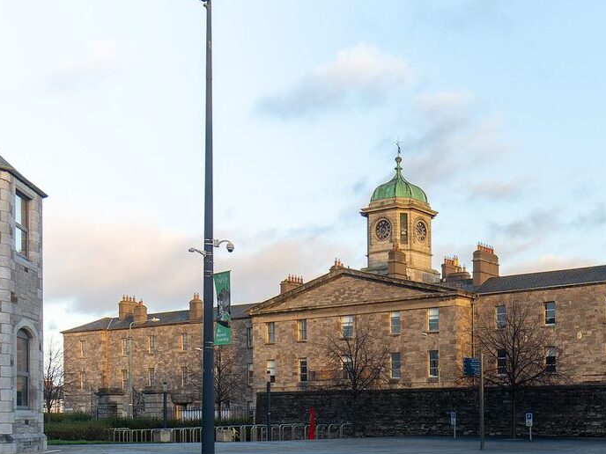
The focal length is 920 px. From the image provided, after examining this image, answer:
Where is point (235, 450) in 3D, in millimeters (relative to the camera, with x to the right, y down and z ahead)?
(-2107, 7020, 28439)

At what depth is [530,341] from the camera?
196 feet

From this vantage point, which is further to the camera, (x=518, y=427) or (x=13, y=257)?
(x=518, y=427)

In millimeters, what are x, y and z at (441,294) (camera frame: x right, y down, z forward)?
(10197, 4968, 66880)

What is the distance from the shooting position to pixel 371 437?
157 ft

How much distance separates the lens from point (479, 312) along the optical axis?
66.9 meters

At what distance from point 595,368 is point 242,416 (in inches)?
958

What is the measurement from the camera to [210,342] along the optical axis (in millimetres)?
23411

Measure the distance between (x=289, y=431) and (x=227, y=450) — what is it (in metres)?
20.0

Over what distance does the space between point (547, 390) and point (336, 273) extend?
2812cm

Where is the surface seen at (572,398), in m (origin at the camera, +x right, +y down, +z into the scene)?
(14.26, 9.07, 47.39)

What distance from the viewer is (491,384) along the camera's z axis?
56.3m

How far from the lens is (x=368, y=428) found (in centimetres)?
5557

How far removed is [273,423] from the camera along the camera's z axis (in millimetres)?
51515

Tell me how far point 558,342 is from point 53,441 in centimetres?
3715

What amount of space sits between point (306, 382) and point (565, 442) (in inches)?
1473

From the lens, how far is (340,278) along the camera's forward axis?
74014 millimetres

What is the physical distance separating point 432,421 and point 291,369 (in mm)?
26516

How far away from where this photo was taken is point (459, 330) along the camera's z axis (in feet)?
217
